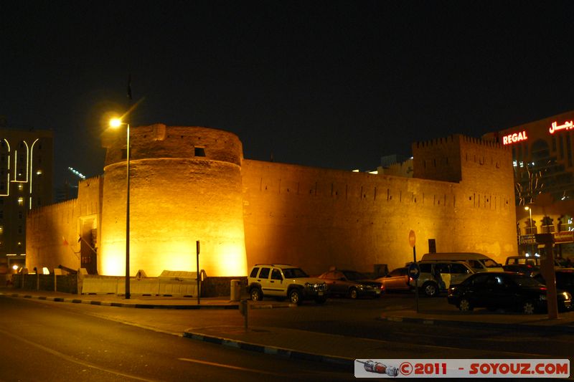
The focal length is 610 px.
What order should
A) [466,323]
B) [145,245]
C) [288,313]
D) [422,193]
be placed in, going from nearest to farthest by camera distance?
[466,323] → [288,313] → [145,245] → [422,193]

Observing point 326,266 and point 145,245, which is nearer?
point 145,245

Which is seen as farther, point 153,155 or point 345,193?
point 345,193

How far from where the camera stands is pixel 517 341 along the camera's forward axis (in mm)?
12469

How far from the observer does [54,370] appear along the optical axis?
30.5ft

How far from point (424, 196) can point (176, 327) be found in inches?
1319

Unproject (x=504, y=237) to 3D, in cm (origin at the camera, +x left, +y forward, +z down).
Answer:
(-1893, 5278, 405)

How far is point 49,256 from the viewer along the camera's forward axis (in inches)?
1831

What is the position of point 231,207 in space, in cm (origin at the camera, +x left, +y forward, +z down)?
(294, 3212, 87)

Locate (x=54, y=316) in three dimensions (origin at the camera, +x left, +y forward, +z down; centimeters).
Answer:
(678, 1769, 366)

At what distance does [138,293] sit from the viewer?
27.1 m

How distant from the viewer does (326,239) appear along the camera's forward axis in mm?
38438

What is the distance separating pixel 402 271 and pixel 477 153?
79.6 ft

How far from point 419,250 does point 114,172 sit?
937 inches

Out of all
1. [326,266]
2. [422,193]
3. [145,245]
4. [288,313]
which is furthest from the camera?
[422,193]

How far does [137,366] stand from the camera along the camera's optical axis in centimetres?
965

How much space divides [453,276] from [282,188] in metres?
13.2

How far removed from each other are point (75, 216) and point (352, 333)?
31.2 meters

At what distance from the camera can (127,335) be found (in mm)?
13531

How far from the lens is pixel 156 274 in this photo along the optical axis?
29703mm

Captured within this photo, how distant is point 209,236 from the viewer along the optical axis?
30734 mm

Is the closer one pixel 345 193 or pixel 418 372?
pixel 418 372

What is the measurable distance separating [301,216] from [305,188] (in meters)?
1.75
